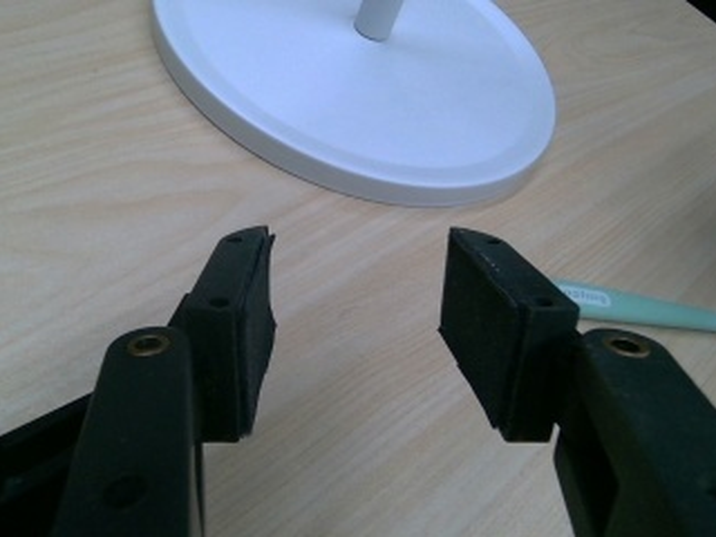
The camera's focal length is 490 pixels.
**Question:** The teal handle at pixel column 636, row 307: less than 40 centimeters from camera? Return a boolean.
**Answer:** True

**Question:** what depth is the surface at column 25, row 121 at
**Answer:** 16.4 centimeters

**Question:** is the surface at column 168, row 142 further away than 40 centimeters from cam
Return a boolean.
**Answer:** False

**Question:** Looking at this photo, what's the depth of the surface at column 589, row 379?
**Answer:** 7.1 centimeters

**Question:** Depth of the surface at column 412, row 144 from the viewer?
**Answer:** 20.9 centimeters

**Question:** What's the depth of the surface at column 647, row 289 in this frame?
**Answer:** 22.6 centimeters

